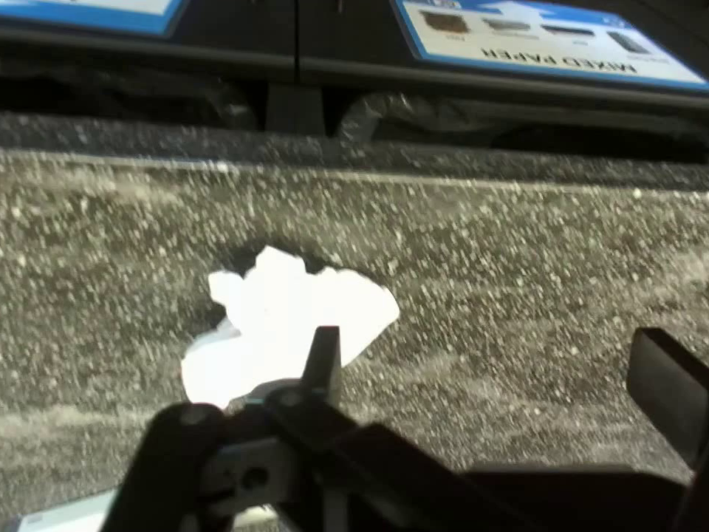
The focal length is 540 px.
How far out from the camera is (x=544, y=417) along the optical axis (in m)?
0.434

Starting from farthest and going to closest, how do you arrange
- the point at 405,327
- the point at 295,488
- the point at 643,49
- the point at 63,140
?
the point at 643,49
the point at 405,327
the point at 63,140
the point at 295,488

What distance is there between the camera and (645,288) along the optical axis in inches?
13.40

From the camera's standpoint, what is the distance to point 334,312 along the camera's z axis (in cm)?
31.0

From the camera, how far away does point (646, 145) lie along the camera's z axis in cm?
47.2

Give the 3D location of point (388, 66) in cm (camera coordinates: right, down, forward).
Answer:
(2.6, -15.1, 41.0)

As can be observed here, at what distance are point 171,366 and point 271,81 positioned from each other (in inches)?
8.43

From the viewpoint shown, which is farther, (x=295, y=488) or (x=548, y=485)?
(x=295, y=488)

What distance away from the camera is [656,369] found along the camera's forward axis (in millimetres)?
141

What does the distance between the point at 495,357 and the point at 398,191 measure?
0.163m

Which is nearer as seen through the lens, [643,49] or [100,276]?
[100,276]

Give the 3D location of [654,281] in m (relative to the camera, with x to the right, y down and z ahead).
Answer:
(0.192, 0.010, 0.336)

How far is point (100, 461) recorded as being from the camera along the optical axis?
1.390 ft

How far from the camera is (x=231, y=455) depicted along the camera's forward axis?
0.110m

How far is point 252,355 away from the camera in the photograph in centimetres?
29.8

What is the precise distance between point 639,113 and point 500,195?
0.248 m

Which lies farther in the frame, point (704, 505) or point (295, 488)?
point (295, 488)

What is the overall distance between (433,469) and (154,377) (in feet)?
1.032

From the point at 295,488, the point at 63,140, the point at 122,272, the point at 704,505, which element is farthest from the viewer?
the point at 122,272

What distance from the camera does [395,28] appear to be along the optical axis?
46.3 cm

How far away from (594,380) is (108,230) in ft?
1.138

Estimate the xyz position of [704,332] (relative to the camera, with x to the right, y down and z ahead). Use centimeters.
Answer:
(24.9, 4.8, 37.2)

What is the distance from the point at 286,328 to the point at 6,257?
5.78 inches
